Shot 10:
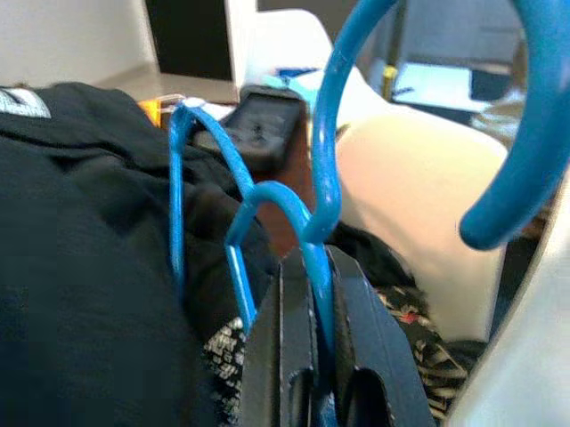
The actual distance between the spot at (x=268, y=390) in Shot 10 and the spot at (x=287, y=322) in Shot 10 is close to 13 millimeters.
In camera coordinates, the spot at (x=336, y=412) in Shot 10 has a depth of 70 millimeters.
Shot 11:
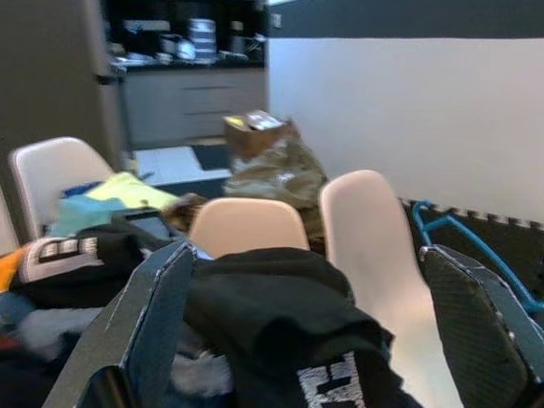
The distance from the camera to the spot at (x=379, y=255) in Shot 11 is 884 millimeters.
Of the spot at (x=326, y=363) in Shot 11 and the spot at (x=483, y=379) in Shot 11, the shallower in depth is the spot at (x=483, y=379) in Shot 11.
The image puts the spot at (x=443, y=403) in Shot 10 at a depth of 440 millimeters.
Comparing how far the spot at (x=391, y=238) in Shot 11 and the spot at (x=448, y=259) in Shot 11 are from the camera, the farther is the spot at (x=391, y=238) in Shot 11.
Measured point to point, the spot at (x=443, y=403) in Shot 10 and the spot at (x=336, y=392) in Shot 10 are 459 millimeters apart.
